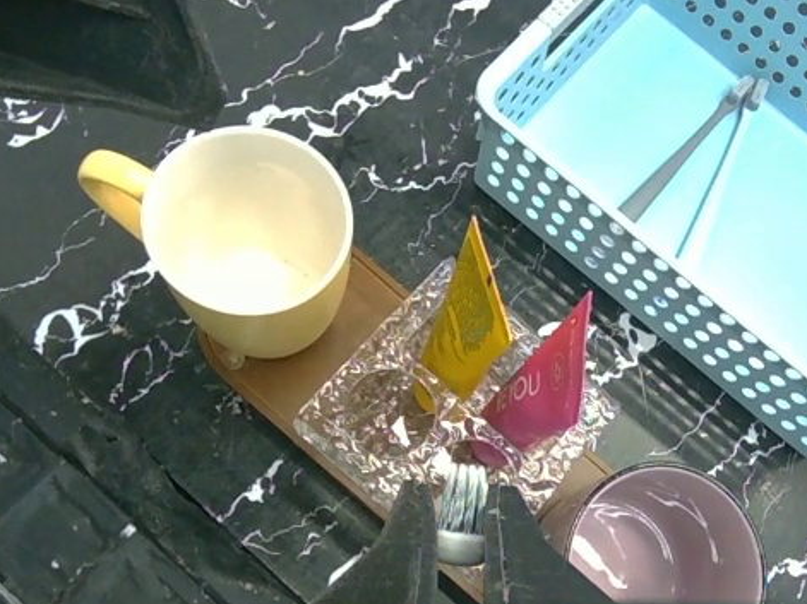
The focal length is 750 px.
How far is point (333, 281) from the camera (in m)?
0.301
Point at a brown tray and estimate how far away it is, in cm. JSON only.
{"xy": [276, 384], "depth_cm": 37.7}
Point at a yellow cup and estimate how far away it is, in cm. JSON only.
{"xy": [242, 221], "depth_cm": 30.3}
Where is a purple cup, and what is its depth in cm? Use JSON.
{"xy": [660, 538], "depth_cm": 36.1}
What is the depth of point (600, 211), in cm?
38.4
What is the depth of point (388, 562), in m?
0.100
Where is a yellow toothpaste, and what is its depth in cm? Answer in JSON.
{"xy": [468, 341], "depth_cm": 27.7}
